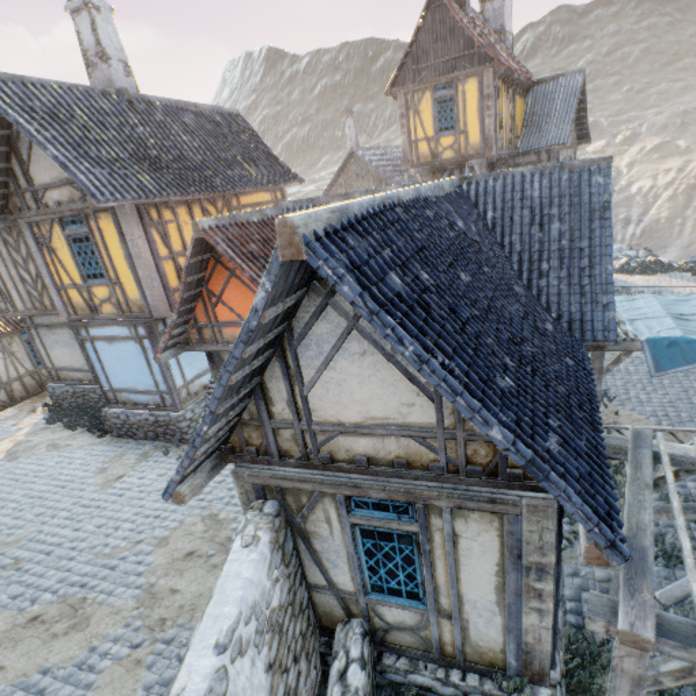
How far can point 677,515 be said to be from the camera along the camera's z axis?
4172mm

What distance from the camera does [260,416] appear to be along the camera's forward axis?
5481mm

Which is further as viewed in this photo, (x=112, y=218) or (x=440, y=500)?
(x=112, y=218)

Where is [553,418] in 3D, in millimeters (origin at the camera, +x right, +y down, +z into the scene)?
(2171, 752, 4405)

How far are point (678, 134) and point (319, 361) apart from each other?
300 ft

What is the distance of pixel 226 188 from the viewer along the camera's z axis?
570 inches

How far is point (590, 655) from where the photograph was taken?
565 cm

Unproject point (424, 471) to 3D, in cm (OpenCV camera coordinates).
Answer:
(89, 144, 488)

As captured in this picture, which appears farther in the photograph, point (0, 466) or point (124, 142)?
point (0, 466)

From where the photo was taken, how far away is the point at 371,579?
563 centimetres

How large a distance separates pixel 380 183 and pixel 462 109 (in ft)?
44.5

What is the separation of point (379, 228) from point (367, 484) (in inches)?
114

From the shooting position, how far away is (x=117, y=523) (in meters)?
10.7

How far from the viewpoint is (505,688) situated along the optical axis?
513 cm

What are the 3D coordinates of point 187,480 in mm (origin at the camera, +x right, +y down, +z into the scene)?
(-1991, 1665, 5489)

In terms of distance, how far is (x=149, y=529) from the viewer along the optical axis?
33.7ft

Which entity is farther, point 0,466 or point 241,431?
point 0,466

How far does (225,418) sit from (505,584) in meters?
3.76

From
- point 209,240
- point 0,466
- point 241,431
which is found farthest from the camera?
point 0,466

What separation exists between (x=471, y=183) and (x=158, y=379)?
1036 centimetres

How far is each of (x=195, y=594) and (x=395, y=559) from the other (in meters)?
4.96

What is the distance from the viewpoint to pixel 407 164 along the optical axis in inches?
789

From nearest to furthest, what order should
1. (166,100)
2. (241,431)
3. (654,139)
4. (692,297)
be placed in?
(241,431) < (692,297) < (166,100) < (654,139)
